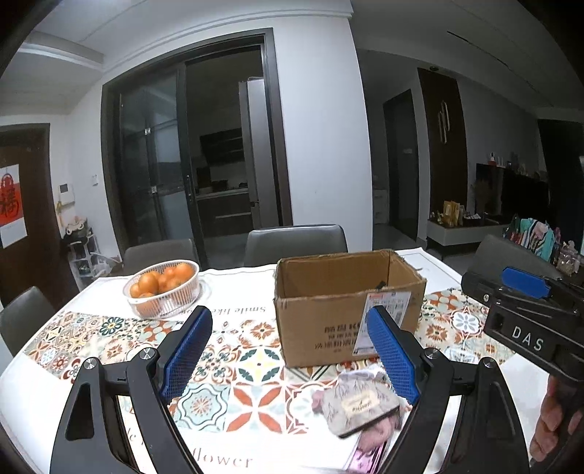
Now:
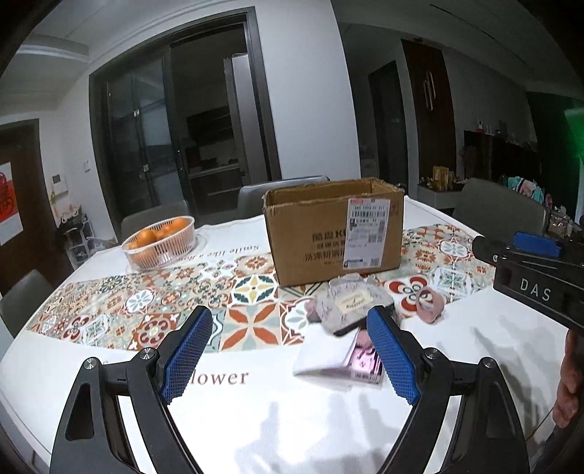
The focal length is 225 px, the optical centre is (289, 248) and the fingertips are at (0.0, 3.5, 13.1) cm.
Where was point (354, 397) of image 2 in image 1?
out of view
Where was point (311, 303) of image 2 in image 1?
[317, 394]
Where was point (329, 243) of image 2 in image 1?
[341, 334]
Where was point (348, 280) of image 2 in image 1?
[357, 377]
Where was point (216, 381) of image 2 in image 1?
[222, 462]
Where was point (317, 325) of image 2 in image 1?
[322, 417]
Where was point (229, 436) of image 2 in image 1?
out of view
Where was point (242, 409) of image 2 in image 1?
out of view
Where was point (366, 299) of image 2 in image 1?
[373, 402]
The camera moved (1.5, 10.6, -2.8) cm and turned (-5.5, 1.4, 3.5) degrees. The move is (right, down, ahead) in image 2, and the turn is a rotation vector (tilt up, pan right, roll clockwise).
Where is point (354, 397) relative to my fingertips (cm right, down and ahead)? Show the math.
Same point in image 1: out of view, so can't triangulate
Estimated depth ≈ 20.1 cm
Right of the camera ≈ 7.3 cm
Down from the camera ≈ 16.5 cm
From the fingertips = (right, down, depth) - fingertips = (7.3, 16.5, 20.1) - (0.0, 3.5, 13.1) = (7.3, 13.0, 7.0) cm
Would the fingertips close on that exact spot? no
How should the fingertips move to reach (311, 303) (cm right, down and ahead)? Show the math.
Same point in image 1: (317, 394)
Lens distortion: too large to triangulate
Estimated depth ≈ 33.1 cm
Right of the camera ≈ 3.3 cm
Down from the camera ≈ 8.3 cm
From the fingertips = (right, down, depth) - fingertips = (3.3, 8.3, 33.1) - (0.0, 3.5, 13.1) = (3.3, 4.8, 20.0) cm
Would the fingertips close on that exact spot? no
